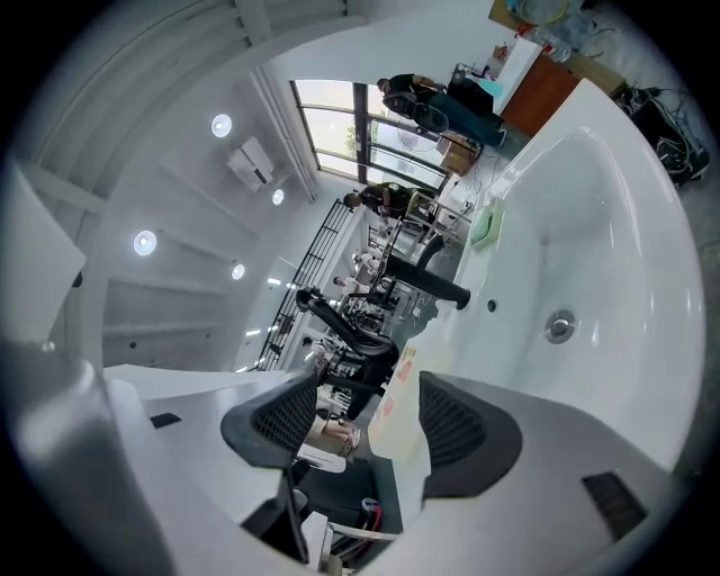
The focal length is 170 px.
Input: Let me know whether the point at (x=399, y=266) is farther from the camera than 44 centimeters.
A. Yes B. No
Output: B
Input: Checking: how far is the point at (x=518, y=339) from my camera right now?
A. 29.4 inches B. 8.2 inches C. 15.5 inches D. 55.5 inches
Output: B
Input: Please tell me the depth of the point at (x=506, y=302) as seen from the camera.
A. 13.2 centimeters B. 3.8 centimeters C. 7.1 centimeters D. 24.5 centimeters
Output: D
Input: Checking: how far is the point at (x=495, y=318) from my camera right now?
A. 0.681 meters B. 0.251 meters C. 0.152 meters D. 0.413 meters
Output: B
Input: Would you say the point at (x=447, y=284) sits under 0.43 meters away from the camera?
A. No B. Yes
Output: B
